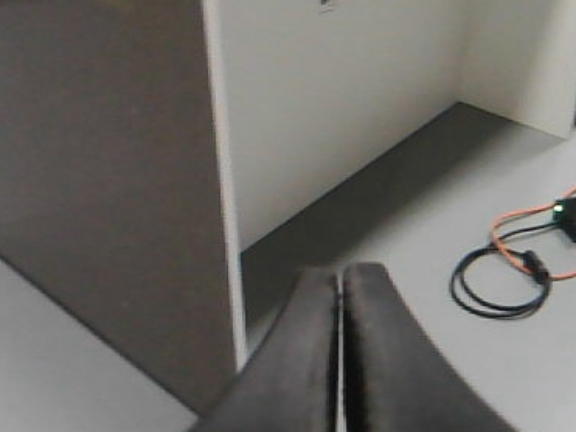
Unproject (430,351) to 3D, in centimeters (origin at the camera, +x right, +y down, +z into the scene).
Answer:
(1.6, 1.5, 8.9)

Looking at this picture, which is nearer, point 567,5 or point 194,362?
point 194,362

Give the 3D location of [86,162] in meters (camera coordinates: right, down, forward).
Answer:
(-0.287, -0.078, 1.117)

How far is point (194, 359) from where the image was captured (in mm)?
1174

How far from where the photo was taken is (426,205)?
1.649m

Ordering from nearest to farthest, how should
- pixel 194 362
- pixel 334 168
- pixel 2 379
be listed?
1. pixel 194 362
2. pixel 2 379
3. pixel 334 168

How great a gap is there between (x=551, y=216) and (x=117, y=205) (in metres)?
0.938

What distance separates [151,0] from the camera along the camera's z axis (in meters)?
0.841

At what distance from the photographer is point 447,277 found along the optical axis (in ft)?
4.821

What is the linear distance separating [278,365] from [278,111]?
4.513ft

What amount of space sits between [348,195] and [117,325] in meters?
0.599

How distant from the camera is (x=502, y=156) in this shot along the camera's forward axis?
1796 millimetres

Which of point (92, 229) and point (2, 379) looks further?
point (2, 379)

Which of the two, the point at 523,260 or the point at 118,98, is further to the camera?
the point at 523,260

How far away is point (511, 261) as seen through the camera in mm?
1498

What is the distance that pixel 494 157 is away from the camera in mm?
1797

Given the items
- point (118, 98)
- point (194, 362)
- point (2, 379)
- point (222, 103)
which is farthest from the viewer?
point (2, 379)

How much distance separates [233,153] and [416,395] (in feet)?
4.347

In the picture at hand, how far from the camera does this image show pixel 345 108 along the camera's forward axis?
1.615 m

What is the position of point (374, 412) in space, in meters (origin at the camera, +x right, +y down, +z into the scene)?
(0.009, 0.020, 0.081)

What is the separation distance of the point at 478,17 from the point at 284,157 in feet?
2.318

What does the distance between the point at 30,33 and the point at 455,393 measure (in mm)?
1072

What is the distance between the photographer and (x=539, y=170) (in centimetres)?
175.1
